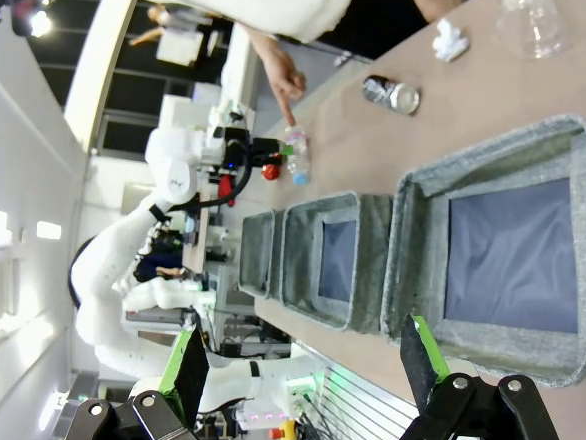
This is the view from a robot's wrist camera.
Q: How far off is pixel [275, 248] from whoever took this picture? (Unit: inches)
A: about 33.6 inches
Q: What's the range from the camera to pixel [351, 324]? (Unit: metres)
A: about 0.520 metres
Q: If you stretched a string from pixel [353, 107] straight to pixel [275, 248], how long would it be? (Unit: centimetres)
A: about 36.5 centimetres
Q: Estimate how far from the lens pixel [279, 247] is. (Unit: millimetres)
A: about 855 millimetres
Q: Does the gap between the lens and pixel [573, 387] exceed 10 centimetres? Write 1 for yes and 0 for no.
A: 1
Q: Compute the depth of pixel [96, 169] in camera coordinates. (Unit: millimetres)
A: about 5582 millimetres
